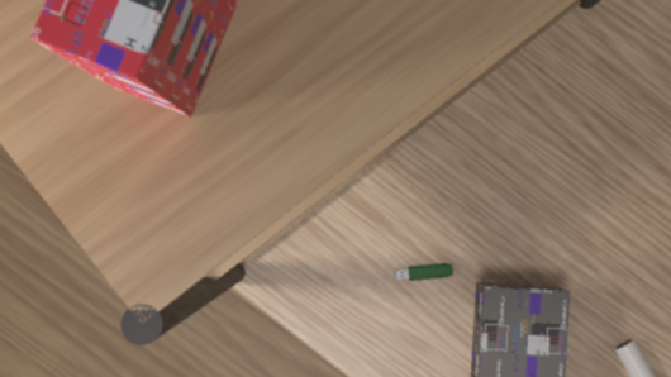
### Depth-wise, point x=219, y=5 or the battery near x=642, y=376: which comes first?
Point x=219, y=5

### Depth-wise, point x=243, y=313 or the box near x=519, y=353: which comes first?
The box near x=519, y=353

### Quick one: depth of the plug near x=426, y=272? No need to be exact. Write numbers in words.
One hundred seventeen centimetres

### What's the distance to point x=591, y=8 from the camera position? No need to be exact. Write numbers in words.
One hundred nineteen centimetres

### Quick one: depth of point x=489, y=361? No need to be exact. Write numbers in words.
One hundred twelve centimetres

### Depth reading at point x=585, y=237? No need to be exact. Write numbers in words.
One hundred nineteen centimetres

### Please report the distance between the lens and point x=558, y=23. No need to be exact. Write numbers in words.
One hundred nineteen centimetres

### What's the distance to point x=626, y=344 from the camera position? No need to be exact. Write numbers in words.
One hundred seventeen centimetres

